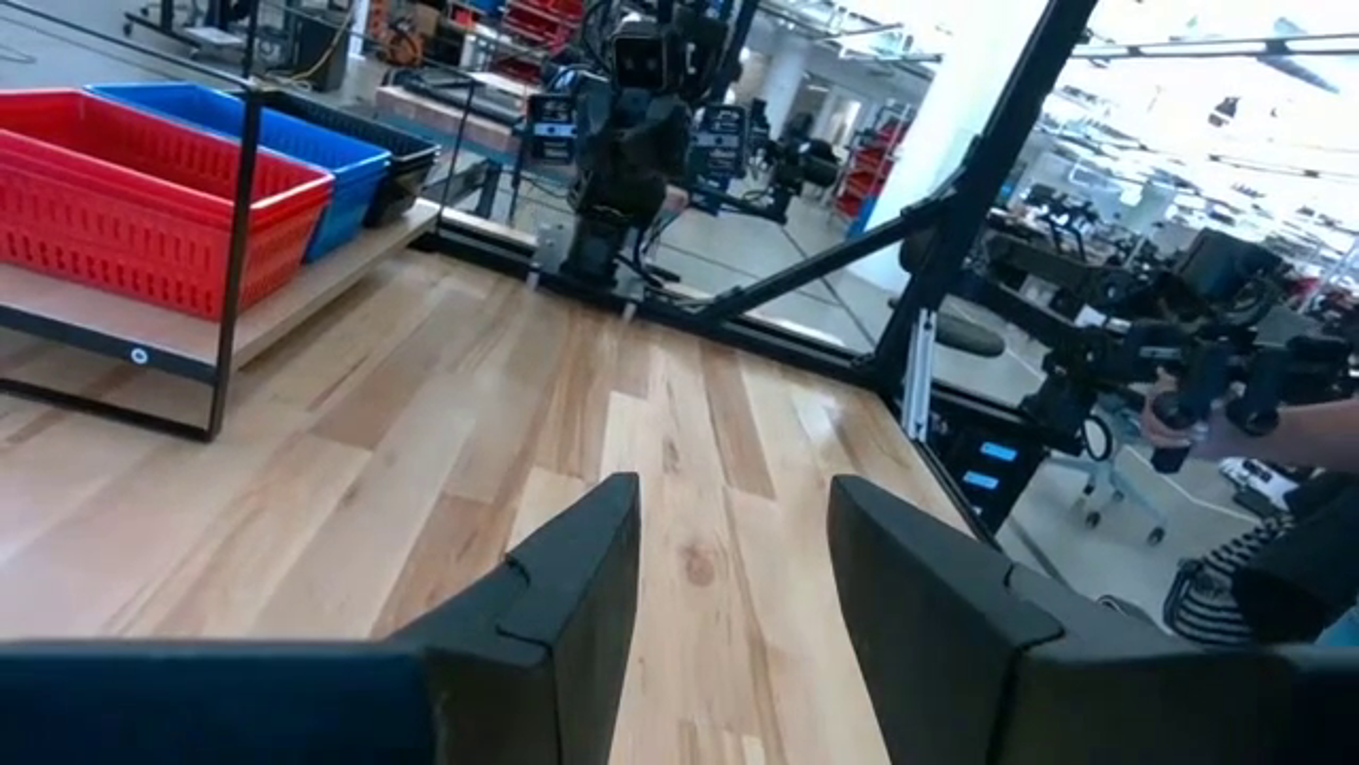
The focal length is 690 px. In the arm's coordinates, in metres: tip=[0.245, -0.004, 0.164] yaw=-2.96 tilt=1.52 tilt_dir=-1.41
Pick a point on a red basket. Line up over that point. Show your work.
Red basket: at (115, 177)
Where the gripper would land: below the image
Offset right in the image ≈ -0.270 m
Offset up in the image ≈ 0.240 m
Image right, in the arm's axes = (cos(yaw), sin(yaw)) = (cos(-2.96), sin(-2.96)) = (-0.984, -0.181)
Image up, in the arm's axes = (-sin(yaw), cos(yaw)) = (0.181, -0.984)
Move = offset right × image right + offset up × image up = -0.270 × (-0.984, -0.181) + 0.240 × (0.181, -0.984) = (0.309, -0.187) m
New position = tip + move = (0.245, -0.004) + (0.309, -0.187) = (0.554, -0.191) m
Distance to move = √(0.309² + (-0.187)²) = 0.361 m
Already lined up (within 0.02 m)? 0.361 ≥ 0.02, so no
